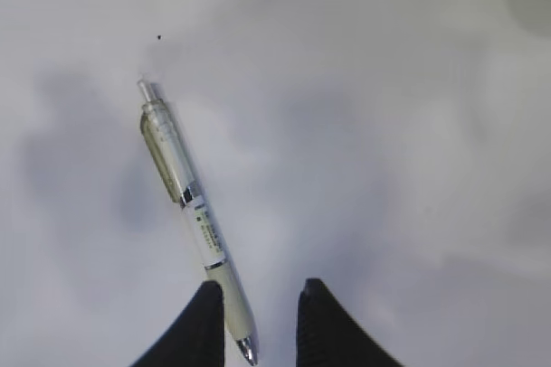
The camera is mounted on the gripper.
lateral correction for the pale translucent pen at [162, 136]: left
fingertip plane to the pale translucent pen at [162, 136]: 11.3 centimeters
